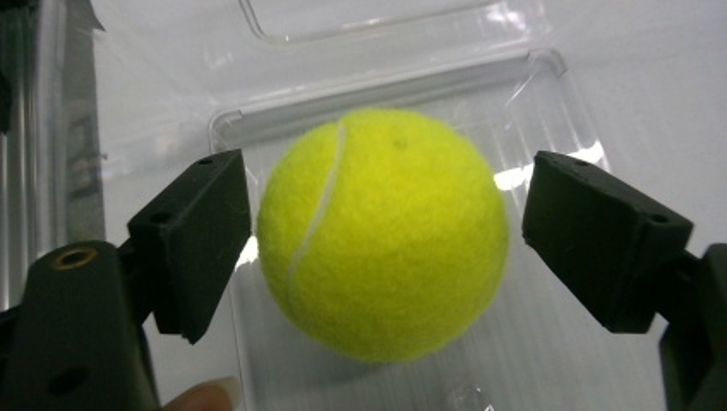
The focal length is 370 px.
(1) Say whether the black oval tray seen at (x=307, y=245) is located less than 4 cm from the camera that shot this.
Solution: Not visible
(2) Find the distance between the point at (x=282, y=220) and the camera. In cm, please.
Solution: 8.2
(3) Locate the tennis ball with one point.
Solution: (x=383, y=232)
